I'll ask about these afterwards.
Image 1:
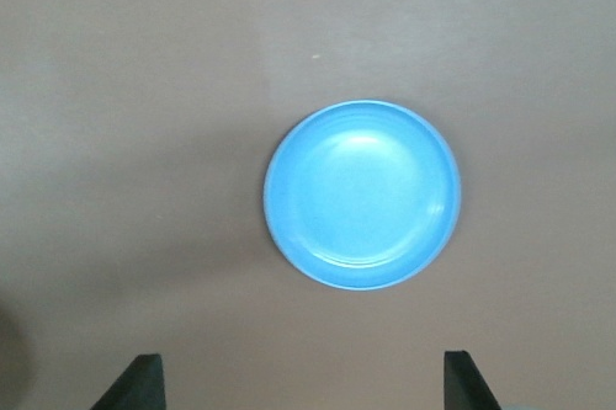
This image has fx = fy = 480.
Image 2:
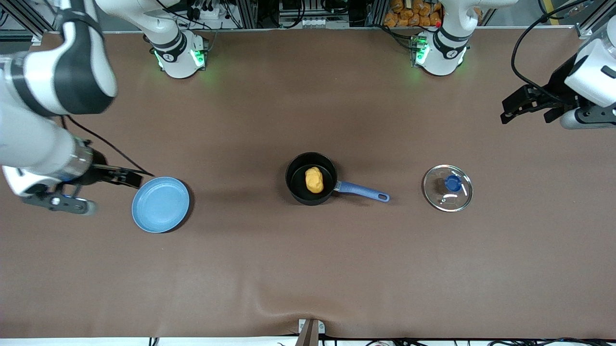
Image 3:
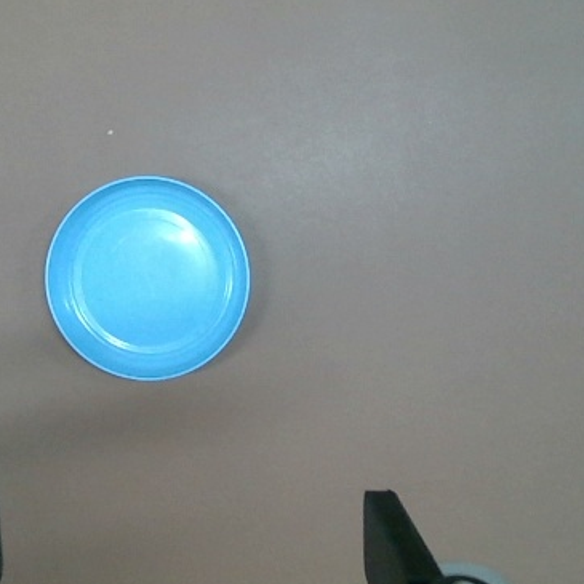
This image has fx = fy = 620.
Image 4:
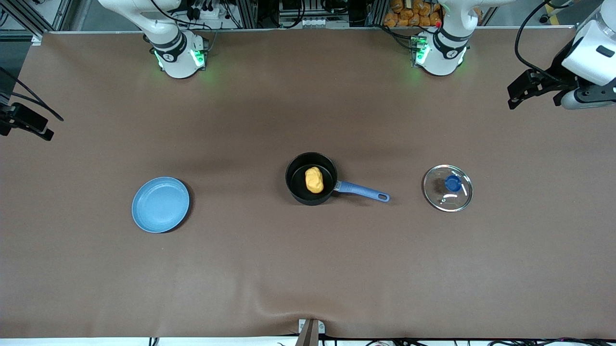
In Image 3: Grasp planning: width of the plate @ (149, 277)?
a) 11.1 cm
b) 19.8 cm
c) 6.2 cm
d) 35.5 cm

b

